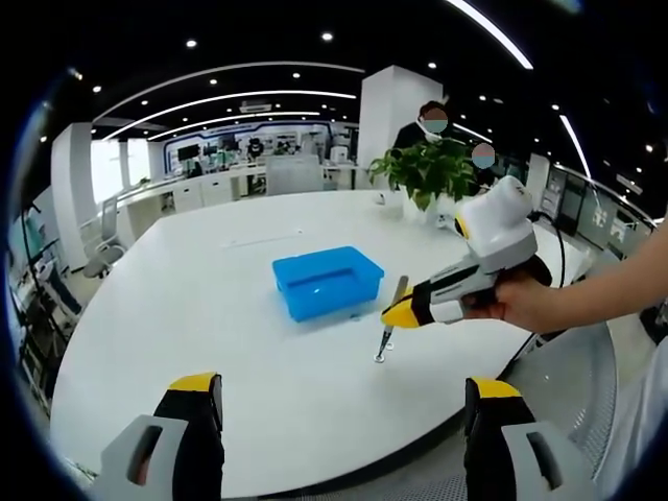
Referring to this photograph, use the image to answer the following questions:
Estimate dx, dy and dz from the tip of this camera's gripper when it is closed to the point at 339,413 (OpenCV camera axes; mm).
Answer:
(-11, 103, 96)

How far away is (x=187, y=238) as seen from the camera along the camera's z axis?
23.69 inches

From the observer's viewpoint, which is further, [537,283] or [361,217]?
[361,217]

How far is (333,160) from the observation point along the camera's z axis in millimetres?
3069

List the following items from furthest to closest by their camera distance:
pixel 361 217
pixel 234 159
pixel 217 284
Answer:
pixel 234 159 → pixel 361 217 → pixel 217 284

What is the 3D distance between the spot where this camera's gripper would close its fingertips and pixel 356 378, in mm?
159

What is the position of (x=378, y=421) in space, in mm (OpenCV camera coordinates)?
(35, 168, 204)

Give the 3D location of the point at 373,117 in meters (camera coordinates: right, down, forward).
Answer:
(0.373, -2.151, 2.584)

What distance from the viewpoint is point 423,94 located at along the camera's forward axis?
224.8 cm

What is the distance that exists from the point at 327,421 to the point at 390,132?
3.03 meters

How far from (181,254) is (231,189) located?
6.586ft

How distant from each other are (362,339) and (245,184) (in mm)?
3912

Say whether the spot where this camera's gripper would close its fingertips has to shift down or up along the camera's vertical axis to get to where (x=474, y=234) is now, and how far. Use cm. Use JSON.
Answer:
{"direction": "up", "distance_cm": 8.9}

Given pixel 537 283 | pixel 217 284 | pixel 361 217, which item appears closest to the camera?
pixel 537 283

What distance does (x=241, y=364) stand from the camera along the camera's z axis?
10.04 inches

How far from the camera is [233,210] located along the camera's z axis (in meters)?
0.86

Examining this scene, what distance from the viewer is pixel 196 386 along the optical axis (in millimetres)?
73

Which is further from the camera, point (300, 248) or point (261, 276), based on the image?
point (300, 248)

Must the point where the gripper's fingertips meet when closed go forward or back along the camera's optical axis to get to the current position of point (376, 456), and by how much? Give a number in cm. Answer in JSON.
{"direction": "forward", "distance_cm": 5.1}

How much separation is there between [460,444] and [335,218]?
0.73m

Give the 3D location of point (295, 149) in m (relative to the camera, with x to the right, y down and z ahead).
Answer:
(-1.134, -2.682, 4.351)

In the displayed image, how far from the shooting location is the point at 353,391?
238mm

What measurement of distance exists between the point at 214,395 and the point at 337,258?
384 mm

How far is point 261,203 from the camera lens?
955 mm

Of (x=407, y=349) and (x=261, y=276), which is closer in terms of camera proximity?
(x=407, y=349)

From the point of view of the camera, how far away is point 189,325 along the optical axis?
0.30 m

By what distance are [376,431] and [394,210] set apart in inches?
33.64
